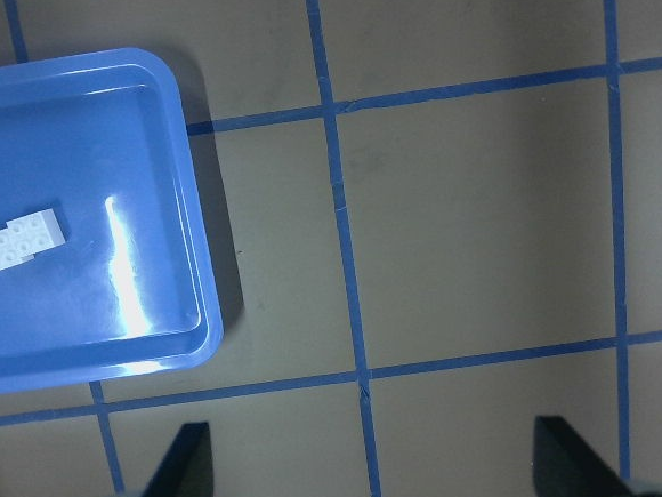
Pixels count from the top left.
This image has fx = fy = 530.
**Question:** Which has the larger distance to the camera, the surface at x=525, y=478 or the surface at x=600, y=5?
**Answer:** The surface at x=525, y=478 is the more distant one.

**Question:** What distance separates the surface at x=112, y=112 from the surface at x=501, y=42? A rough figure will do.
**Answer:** About 33 centimeters apart.

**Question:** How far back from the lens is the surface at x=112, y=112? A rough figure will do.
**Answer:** The camera is 44 centimeters from the surface at x=112, y=112.

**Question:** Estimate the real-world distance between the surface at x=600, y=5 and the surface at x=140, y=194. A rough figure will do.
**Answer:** roughly 41 centimeters

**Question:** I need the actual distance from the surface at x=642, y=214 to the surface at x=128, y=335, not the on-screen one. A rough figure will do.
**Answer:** Roughly 47 centimeters in a straight line.

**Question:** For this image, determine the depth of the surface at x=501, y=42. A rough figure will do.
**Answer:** It's roughly 43 centimeters from the lens.

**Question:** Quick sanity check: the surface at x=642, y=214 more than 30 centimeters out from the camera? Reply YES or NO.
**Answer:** YES

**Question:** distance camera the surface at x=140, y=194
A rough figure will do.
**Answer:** Approximately 46 centimeters.

